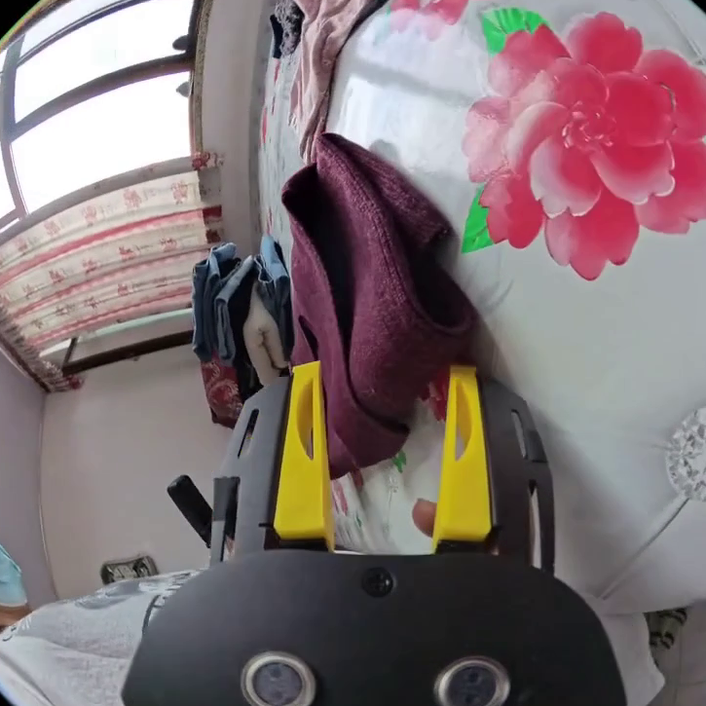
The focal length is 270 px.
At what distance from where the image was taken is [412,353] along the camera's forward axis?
0.470ft

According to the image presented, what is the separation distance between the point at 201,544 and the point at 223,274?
206.4 centimetres

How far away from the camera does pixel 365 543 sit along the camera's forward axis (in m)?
0.469

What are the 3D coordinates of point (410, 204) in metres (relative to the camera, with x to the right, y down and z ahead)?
(0.035, -0.094, 0.157)

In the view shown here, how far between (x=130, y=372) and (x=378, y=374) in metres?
2.932

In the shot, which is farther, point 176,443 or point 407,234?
point 176,443

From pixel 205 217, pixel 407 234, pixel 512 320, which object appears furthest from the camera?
pixel 205 217

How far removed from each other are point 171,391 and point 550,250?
2727 millimetres

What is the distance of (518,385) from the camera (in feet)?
0.389

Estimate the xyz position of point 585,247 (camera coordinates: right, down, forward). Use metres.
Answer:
(0.087, -0.041, 0.076)

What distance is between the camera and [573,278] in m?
0.084

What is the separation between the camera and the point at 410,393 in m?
0.170

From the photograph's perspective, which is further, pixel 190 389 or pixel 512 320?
pixel 190 389

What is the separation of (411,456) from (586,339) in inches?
7.46

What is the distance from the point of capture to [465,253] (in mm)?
140

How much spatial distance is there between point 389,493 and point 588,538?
25.4cm

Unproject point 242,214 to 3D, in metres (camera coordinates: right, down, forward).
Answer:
(-0.769, -0.965, 1.698)

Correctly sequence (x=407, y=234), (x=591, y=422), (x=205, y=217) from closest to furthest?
(x=591, y=422)
(x=407, y=234)
(x=205, y=217)

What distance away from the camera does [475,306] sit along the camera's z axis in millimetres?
141

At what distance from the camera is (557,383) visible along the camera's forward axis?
97mm

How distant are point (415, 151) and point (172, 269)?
7.147 feet

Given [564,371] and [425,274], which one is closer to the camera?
[564,371]

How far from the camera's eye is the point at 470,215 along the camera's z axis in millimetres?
131
